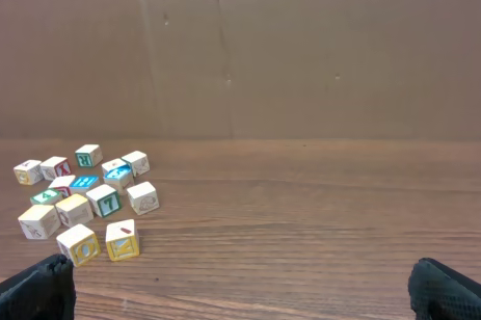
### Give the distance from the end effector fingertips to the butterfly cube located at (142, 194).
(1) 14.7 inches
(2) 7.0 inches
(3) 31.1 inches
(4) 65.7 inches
(1)

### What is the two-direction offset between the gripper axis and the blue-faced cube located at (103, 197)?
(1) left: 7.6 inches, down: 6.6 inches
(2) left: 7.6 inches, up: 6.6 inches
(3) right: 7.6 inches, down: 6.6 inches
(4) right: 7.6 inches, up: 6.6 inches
(1)

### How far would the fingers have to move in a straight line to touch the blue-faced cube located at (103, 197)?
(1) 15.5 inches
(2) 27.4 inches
(1)

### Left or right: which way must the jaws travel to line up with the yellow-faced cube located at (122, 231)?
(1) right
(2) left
(2)

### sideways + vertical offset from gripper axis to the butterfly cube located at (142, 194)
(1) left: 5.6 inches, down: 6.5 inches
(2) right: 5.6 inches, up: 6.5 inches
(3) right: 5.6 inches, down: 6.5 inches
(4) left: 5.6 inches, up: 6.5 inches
(1)

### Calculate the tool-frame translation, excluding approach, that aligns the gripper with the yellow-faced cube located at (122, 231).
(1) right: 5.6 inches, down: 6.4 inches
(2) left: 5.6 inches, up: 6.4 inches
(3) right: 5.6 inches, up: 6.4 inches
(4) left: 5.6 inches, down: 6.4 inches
(4)

